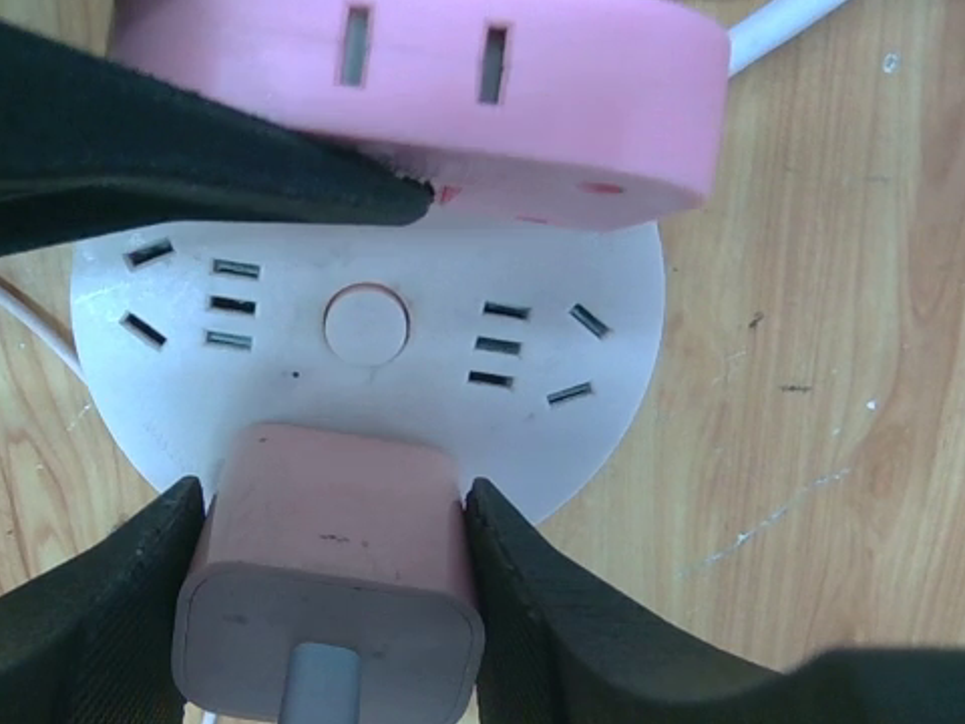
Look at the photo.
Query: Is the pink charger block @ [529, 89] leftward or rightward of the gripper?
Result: Right.
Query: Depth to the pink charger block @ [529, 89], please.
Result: 77 mm.
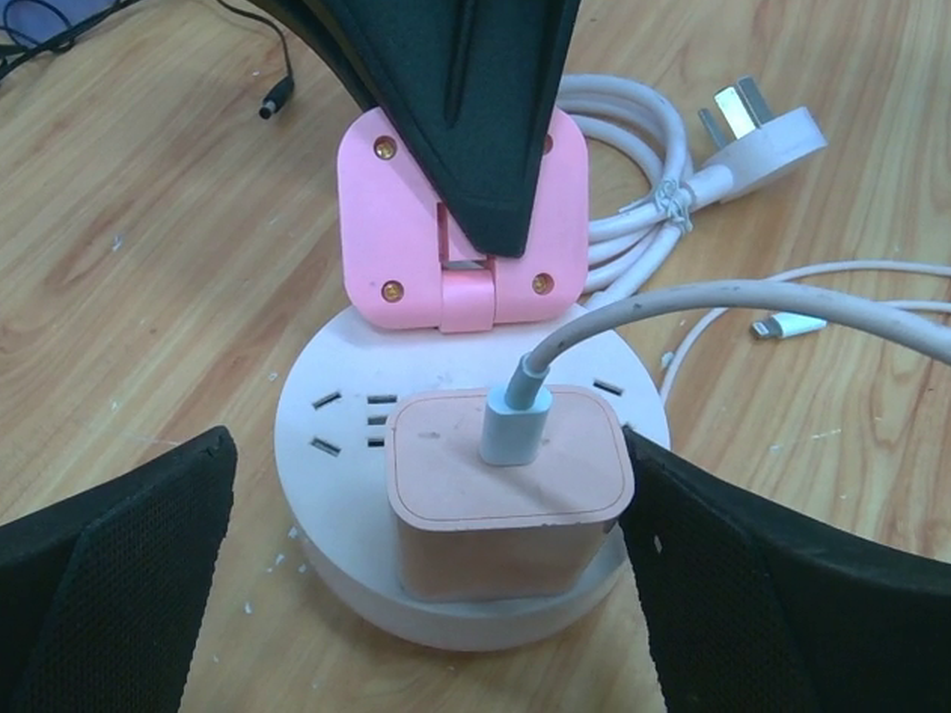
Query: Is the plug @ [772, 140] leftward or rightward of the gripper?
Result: Right.
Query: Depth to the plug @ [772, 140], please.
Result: 211 mm.
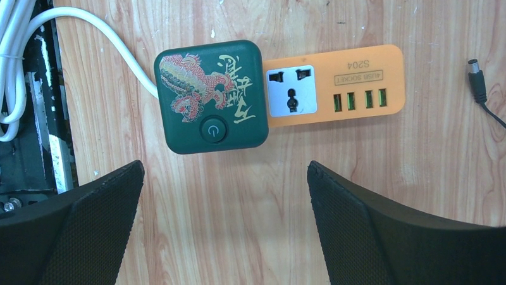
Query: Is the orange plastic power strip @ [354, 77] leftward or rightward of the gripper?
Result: Right.
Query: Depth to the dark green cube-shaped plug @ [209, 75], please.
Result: 138 mm.
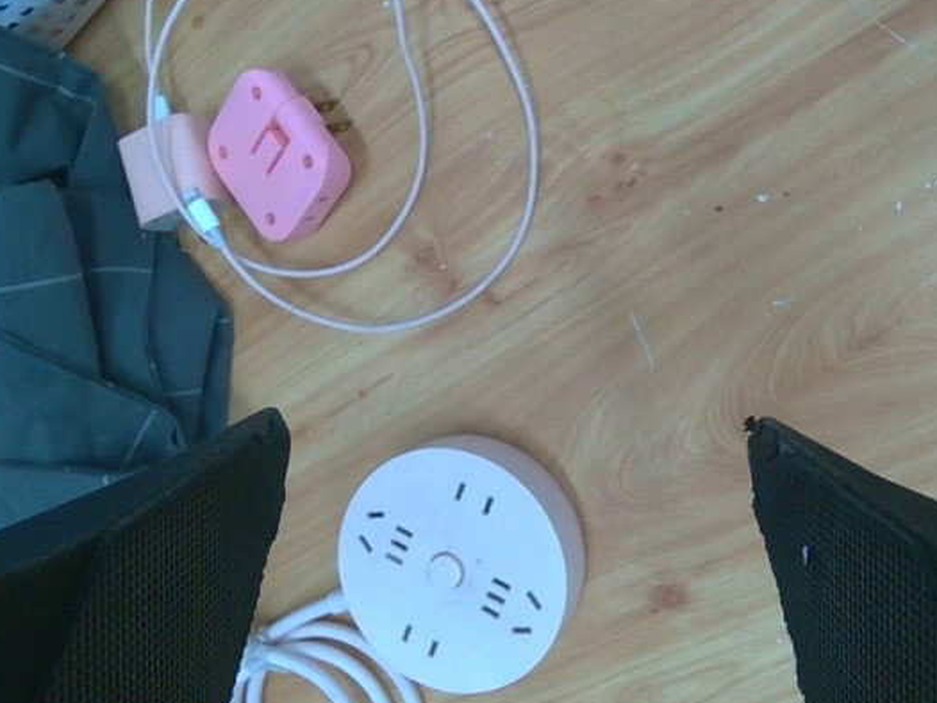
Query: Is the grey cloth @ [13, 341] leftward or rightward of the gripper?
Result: Left.
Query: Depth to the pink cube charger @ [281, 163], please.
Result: 333 mm.
